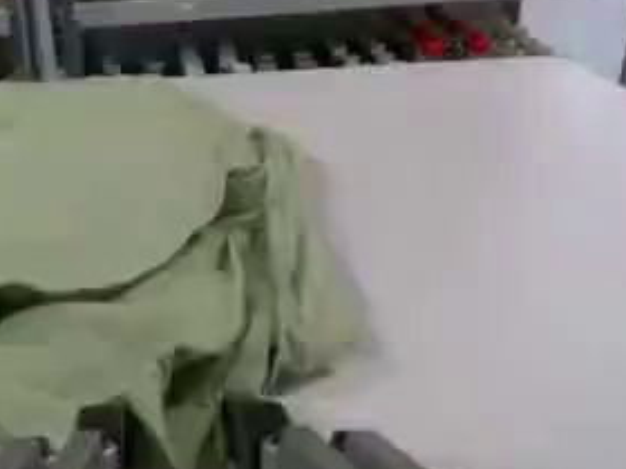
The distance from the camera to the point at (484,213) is 0.371 meters.
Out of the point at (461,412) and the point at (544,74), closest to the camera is the point at (461,412).
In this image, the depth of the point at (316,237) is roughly 0.328 meters.
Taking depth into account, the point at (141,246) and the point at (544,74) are 0.379 meters apart.
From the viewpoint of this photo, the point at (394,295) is 0.301 meters away.
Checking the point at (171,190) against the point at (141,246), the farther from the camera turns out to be the point at (171,190).
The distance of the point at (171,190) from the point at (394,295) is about 0.133 meters.
